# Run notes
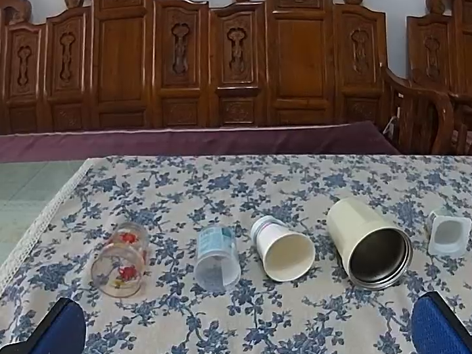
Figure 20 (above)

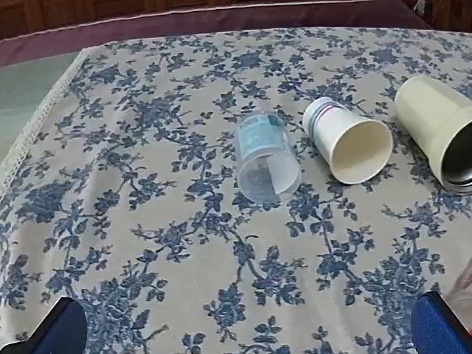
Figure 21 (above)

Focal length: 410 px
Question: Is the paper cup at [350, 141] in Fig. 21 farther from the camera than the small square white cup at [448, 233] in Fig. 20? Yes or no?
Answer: No

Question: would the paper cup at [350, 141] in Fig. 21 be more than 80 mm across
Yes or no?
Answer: No

